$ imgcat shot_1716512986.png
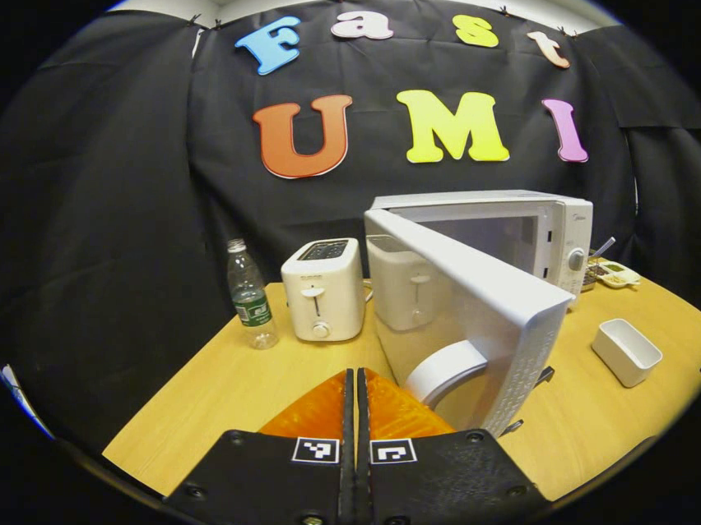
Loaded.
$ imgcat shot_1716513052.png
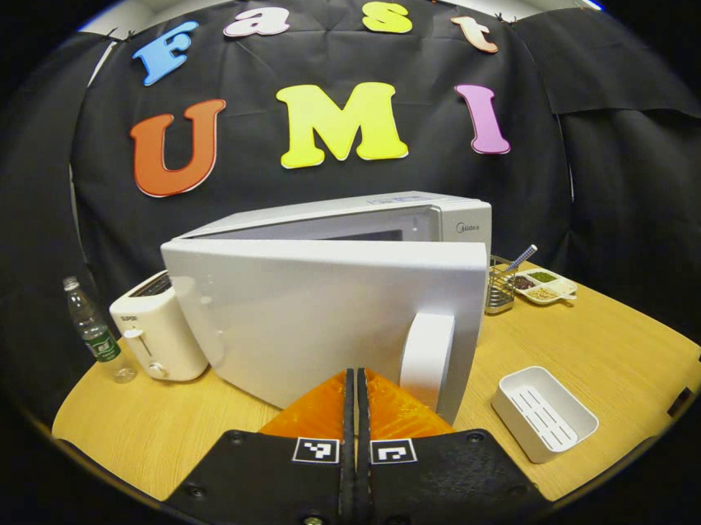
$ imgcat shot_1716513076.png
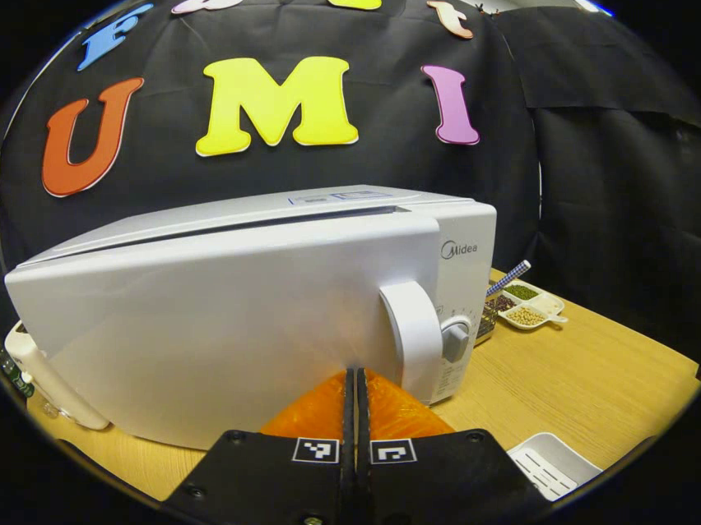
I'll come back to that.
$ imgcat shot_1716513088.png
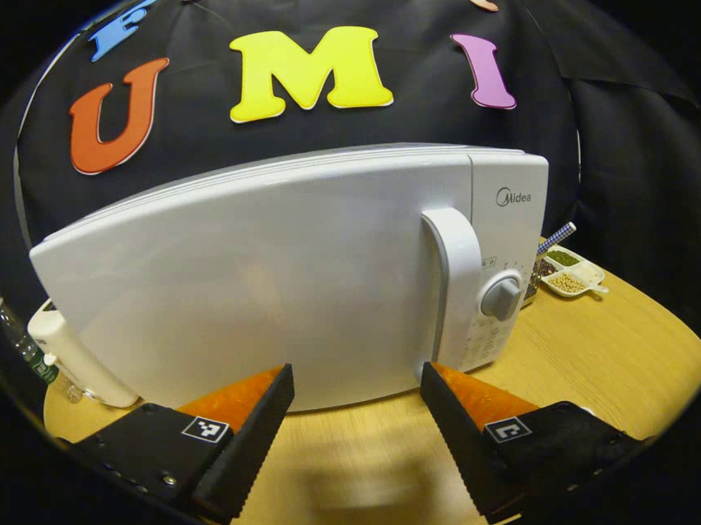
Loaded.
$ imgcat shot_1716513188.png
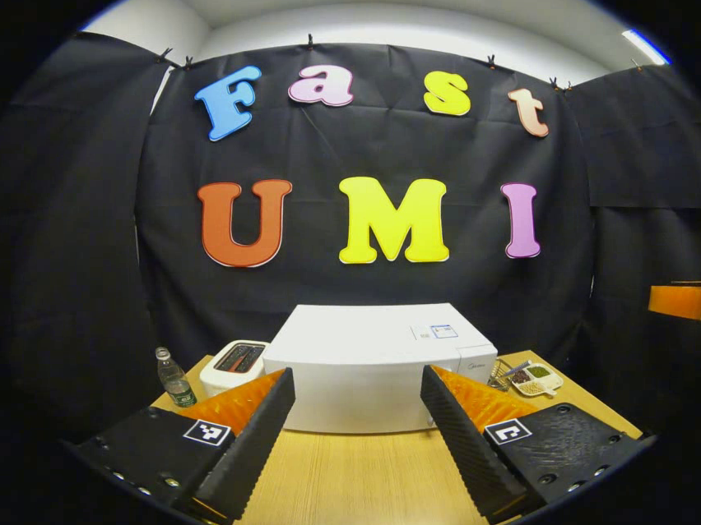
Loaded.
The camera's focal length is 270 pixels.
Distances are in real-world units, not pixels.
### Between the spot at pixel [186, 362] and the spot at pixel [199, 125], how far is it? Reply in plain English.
Just about 36.6 inches.

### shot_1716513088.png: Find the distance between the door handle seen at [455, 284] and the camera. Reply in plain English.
Its depth is about 4.9 inches.

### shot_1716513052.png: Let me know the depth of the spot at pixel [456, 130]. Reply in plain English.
Close to 25.1 inches.

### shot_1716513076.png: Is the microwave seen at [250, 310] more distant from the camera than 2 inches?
yes

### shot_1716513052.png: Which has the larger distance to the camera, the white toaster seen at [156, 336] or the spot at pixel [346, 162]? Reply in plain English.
The spot at pixel [346, 162] is more distant.

